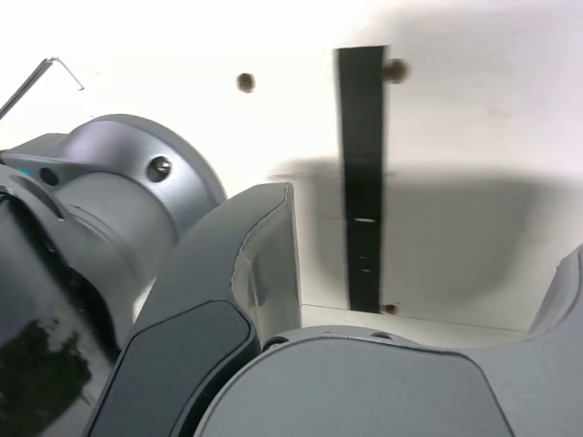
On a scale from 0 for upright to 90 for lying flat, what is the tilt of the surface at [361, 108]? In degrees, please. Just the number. 90
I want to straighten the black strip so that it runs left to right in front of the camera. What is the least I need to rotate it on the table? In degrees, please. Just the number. 83
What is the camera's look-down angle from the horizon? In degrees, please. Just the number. 53
